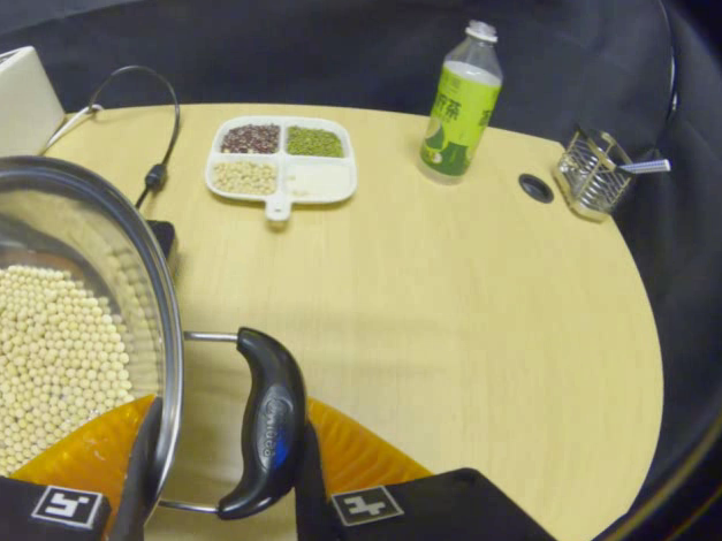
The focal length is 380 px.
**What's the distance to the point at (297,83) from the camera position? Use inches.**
Somewhere near 21.1 inches.

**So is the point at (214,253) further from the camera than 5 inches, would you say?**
Yep

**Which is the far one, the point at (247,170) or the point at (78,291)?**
The point at (247,170), by depth.

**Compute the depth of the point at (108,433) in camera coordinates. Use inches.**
The depth is 3.5 inches.

